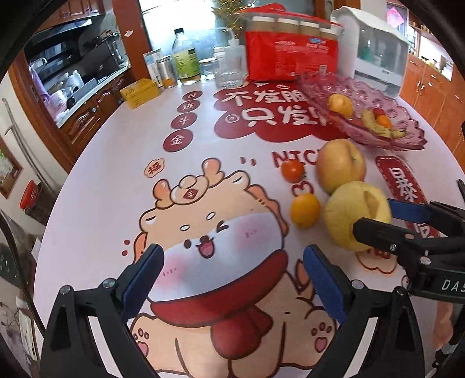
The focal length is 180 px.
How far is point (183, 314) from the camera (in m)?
0.139
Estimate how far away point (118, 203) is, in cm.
22.6
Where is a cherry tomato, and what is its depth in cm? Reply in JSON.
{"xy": [293, 169], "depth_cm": 19.7}
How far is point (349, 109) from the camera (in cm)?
24.1
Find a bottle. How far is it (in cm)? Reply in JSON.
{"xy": [184, 57], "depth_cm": 39.3}
